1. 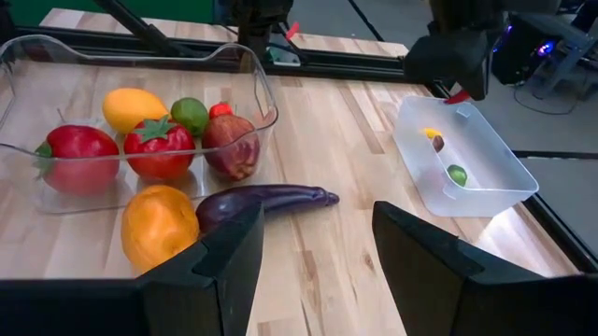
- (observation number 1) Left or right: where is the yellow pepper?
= left
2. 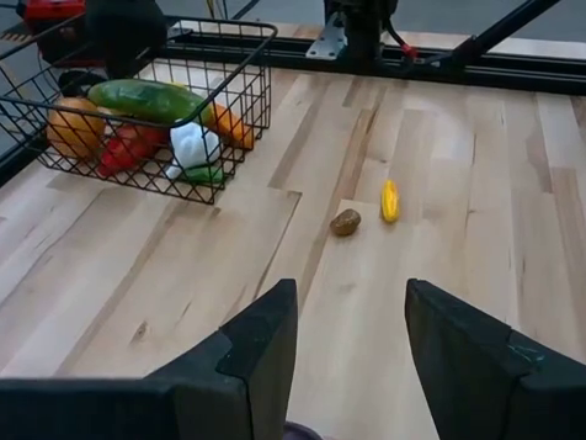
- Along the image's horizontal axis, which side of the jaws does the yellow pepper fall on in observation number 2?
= right
